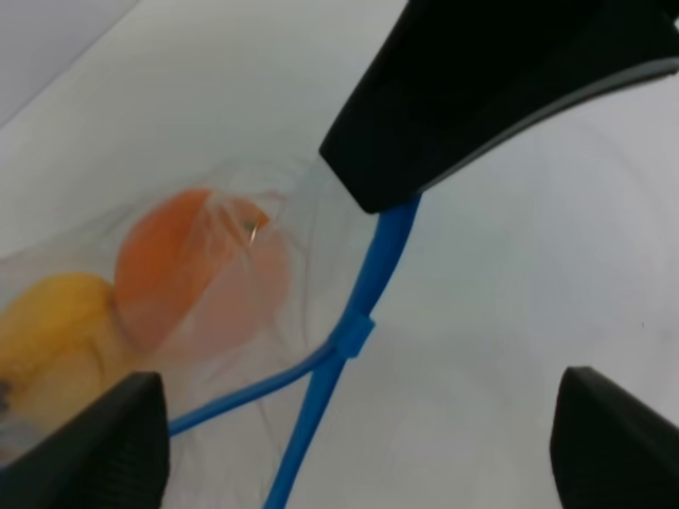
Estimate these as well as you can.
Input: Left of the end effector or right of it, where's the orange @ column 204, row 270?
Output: left
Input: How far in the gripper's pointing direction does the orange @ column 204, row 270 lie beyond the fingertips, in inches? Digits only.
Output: 8.9
